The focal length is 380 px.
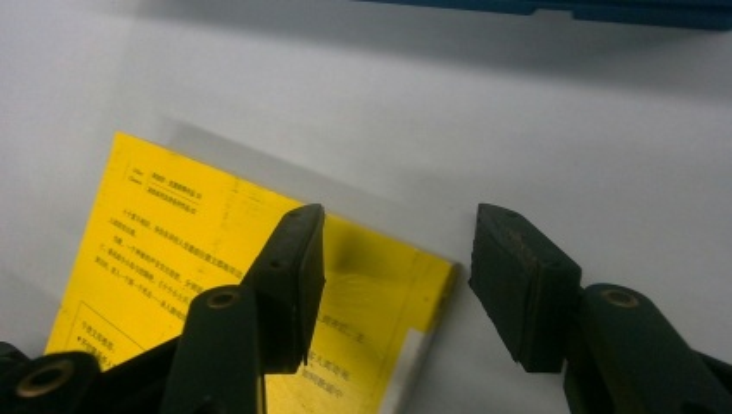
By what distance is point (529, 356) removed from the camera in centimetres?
7.2

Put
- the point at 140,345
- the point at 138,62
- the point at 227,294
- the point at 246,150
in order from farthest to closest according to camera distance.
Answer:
the point at 138,62 → the point at 246,150 → the point at 140,345 → the point at 227,294

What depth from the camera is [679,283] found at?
0.091 metres

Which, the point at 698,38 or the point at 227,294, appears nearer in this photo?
the point at 227,294

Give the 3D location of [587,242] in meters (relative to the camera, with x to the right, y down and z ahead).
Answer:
(0.060, 0.009, 0.100)

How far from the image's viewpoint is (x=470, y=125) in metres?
0.117

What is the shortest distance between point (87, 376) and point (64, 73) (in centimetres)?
24.4

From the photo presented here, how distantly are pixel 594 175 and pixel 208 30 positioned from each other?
17.2 cm

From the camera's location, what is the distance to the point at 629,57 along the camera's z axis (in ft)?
0.332

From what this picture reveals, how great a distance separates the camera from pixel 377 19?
136 mm

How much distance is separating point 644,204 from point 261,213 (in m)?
0.106

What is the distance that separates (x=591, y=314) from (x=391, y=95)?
93mm

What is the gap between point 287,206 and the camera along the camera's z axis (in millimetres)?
115

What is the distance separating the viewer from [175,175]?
0.138 m

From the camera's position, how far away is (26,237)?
8.53 inches

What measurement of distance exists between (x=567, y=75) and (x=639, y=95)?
19mm

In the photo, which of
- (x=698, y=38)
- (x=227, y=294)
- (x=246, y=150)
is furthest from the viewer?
(x=246, y=150)

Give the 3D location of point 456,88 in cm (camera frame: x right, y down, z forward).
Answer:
(3.0, -3.9, 12.1)

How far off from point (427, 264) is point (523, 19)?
81mm

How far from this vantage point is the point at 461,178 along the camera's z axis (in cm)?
11.7

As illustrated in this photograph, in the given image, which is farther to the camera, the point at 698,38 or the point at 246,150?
the point at 246,150

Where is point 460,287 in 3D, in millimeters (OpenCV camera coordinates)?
(29, 24, 113)

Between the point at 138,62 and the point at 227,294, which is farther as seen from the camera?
the point at 138,62
